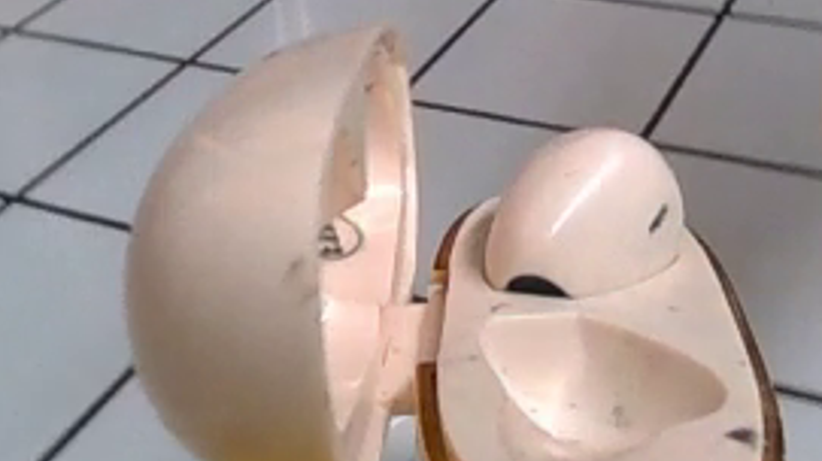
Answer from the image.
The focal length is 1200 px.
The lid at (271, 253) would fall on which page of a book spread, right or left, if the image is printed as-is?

Left.

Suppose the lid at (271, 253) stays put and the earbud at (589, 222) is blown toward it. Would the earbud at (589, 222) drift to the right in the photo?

No.

